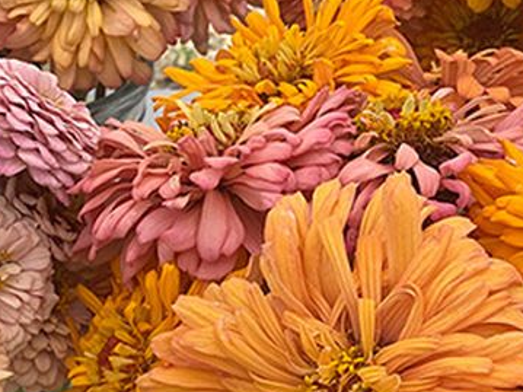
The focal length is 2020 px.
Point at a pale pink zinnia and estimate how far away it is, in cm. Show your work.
Pixel: (207, 181)
Opposite edges: (82, 233), (350, 126)
Apparent size = √((350 - 82)² + (233 - 126)²) = 289 px
Actual size ≈ 9.4 cm
Distance = focal length × actual size / apparent size = 2020 × 9.4 / 289 = 65.7 cm
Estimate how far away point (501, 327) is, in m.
0.599
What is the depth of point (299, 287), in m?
0.610
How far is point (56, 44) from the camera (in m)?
0.769
